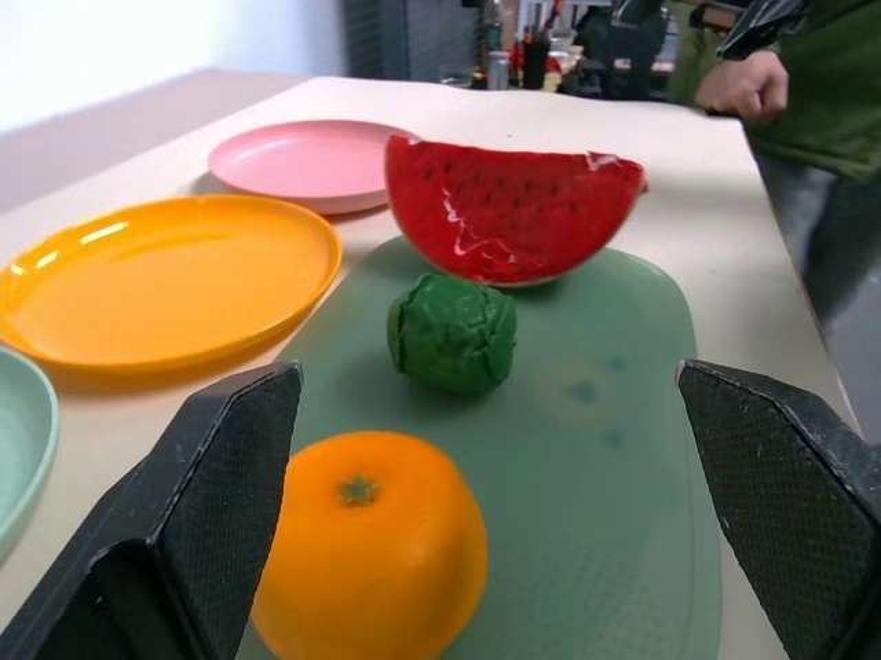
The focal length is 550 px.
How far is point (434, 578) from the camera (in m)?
0.140
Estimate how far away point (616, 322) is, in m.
0.309
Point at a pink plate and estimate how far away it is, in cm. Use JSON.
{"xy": [325, 165], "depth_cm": 49.5}
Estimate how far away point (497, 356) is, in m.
0.237
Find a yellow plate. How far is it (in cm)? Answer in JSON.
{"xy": [175, 282], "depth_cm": 33.4}
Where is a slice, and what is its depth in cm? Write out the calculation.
Position in the image: (503, 219)
Edge pixels: (391, 205), (619, 225)
Size in pixels = √((619 − 391)² + (225 − 205)²) = 229 px
Actual size ≈ 13.4 cm
Depth = focal length × actual size / size in pixels = 550 × 13.4 / 229 = 32.2 cm
